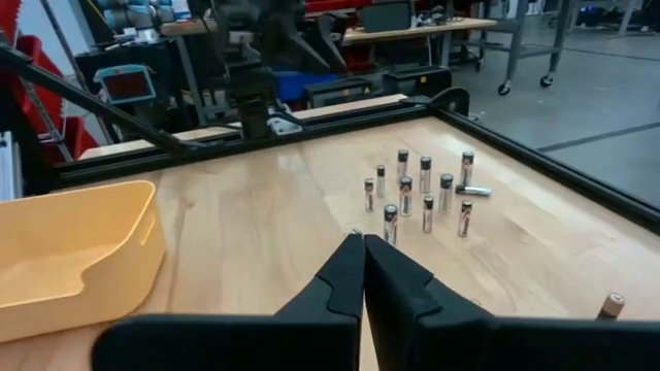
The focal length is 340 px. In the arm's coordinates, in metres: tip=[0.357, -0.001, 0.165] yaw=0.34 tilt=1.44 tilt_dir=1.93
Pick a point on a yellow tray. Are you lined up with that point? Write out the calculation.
Yellow tray: at (84, 238)
Where the gripper would land if it went straight down: below the picture
Gap right in the picture: about -0.325 m
Gap up in the picture: about 0.229 m
Picture right, in the arm's axes = (cos(yaw), sin(yaw)) = (cos(0.34), sin(0.34)) = (0.943, 0.333)
Picture up, in the arm's axes = (-sin(yaw), cos(yaw)) = (-0.333, 0.943)
Move = gap right * picture right + gap up * picture up = -0.325 * (0.943, 0.333) + 0.229 * (-0.333, 0.943) = (-0.383, 0.108) m
Target = tip + move = (0.357, -0.001) + (-0.383, 0.108) = (-0.026, 0.107) m
Distance to move = sqrt((-0.383)^2 + 0.108^2) = 0.398 m
Lined up (within 0.02 m)? 0.398 >= 0.02, so no
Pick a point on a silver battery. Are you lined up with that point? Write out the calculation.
Silver battery: at (390, 222)
Where the gripper would land if it went straight down: below the picture
Gap right in the picture: about 0.031 m
Gap up in the picture: about 0.198 m
Picture right, in the arm's axes = (cos(yaw), sin(yaw)) = (cos(0.34), sin(0.34)) = (0.943, 0.333)
Picture up, in the arm's axes = (-sin(yaw), cos(yaw)) = (-0.333, 0.943)
Move = gap right * picture right + gap up * picture up = 0.031 * (0.943, 0.333) + 0.198 * (-0.333, 0.943) = (-0.037, 0.197) m
Target = tip + move = (0.357, -0.001) + (-0.037, 0.197) = (0.320, 0.196) m
Distance to move = sqrt((-0.037)^2 + 0.197^2) = 0.200 m
Lined up (within 0.02 m)? 0.200 >= 0.02, so no
